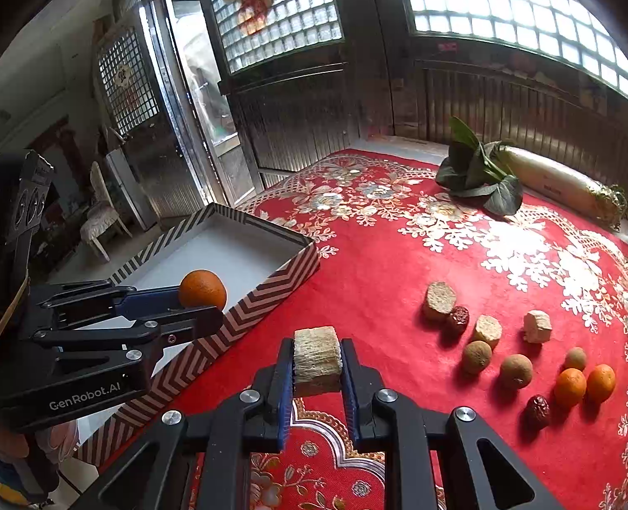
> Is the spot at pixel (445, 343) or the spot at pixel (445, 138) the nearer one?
The spot at pixel (445, 343) and the spot at pixel (445, 138) differ in depth, and the closer of them is the spot at pixel (445, 343).
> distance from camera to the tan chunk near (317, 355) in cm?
The image puts the tan chunk near (317, 355) at a depth of 9.8 centimetres.
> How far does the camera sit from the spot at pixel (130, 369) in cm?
The distance from the camera to the spot at pixel (130, 369) is 7.1 centimetres.
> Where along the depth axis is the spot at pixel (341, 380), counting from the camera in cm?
The spot at pixel (341, 380) appears at a camera distance of 9.0 centimetres.
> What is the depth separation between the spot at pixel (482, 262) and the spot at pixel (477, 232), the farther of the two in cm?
The additional distance from the camera to the spot at pixel (477, 232), beyond the spot at pixel (482, 262), is 3.7 centimetres.
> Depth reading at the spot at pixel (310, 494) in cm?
The camera is separated from the spot at pixel (310, 494) by 11.1 centimetres.
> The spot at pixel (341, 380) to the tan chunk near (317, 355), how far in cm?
The distance of the spot at pixel (341, 380) from the tan chunk near (317, 355) is about 1.4 centimetres.
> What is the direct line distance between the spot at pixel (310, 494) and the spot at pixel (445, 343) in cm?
The Euclidean distance from the spot at pixel (310, 494) to the spot at pixel (445, 343) measures 15.4 centimetres.
